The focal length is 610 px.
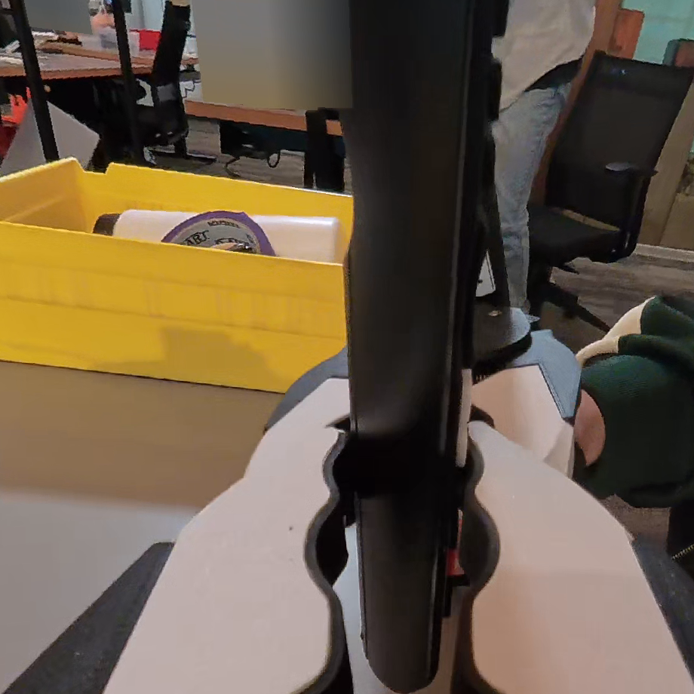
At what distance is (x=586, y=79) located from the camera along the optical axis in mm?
2588

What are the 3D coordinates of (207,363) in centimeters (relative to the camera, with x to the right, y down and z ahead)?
(-9.7, 1.8, 45.3)

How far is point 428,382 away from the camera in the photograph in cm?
10.0

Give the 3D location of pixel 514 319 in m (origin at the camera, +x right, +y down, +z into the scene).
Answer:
(0.068, -0.009, 0.245)

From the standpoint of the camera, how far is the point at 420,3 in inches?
3.19

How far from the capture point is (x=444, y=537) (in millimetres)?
115

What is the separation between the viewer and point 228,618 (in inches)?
3.02

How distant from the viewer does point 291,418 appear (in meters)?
0.132

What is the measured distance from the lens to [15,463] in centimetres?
36.3

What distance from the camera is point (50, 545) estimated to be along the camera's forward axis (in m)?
0.300

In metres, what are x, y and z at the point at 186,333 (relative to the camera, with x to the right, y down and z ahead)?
(-0.107, -0.003, 0.442)

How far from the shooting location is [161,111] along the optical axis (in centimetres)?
394.9
